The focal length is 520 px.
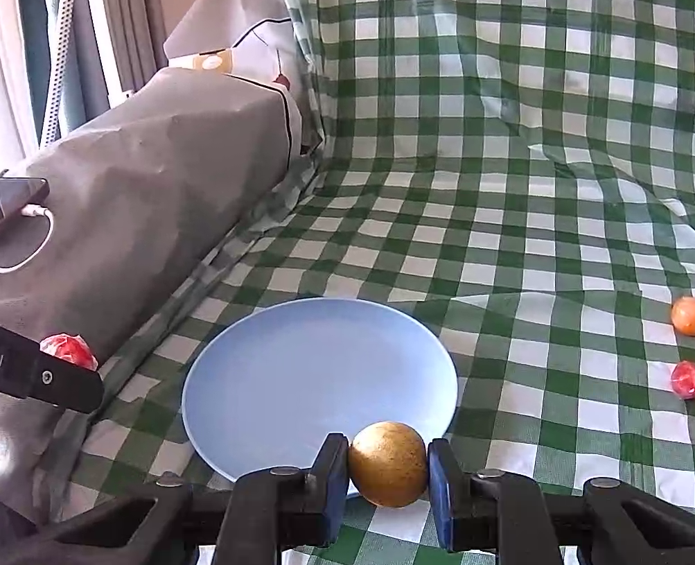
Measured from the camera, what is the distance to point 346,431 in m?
0.349

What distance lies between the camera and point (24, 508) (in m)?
0.302

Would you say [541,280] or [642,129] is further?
[642,129]

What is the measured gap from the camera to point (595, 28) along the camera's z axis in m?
0.560

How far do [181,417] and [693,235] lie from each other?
0.556 meters

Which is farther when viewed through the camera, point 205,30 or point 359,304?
point 205,30

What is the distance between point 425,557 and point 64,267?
12.59 inches

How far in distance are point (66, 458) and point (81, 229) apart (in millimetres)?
176

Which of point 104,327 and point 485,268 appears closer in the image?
point 104,327

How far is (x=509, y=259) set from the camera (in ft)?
1.701

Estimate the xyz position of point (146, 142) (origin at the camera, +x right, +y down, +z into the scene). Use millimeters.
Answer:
(-193, -136, 460)

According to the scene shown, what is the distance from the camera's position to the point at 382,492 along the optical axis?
0.376 ft

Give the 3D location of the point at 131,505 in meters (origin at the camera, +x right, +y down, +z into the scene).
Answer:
(-0.039, 0.038, 0.080)

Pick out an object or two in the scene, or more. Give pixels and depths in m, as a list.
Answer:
- brown-yellow round fruit [389,463]: 0.116 m

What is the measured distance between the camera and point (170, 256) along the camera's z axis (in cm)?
46.4

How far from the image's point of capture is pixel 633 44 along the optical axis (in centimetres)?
54.8

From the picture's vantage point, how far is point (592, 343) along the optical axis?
0.407m

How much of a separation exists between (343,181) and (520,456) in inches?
17.92
